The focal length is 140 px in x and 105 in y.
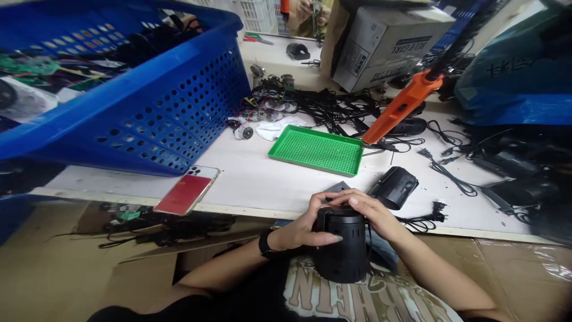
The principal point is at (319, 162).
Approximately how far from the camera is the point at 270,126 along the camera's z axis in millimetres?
452

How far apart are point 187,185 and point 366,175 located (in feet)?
1.489

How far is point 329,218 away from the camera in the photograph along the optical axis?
219 mm

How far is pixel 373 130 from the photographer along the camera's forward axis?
261 millimetres

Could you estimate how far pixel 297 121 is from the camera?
0.463m

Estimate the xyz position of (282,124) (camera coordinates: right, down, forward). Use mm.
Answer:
(-115, -160, 452)

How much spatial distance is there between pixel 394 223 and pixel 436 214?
210 mm

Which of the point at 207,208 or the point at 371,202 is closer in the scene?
the point at 371,202

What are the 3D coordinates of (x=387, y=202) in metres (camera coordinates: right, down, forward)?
(0.148, 0.115, 0.315)

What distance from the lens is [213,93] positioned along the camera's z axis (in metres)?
0.334

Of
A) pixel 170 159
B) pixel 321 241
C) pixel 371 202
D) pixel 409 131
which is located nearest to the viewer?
pixel 321 241

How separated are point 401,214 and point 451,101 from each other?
26.31 inches

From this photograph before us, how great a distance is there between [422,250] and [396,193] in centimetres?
12.5

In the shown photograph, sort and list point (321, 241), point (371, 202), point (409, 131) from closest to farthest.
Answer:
point (321, 241)
point (371, 202)
point (409, 131)

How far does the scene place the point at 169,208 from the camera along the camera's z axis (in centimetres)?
32.4

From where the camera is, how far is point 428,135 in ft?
1.645

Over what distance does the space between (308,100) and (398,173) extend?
43.4 centimetres

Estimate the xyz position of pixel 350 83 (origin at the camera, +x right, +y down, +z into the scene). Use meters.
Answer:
(0.118, -0.390, 0.539)

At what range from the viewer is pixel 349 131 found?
46.5 cm

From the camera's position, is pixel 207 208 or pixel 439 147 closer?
pixel 207 208

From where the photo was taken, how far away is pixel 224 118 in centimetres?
40.9

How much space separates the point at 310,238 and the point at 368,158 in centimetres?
32.7
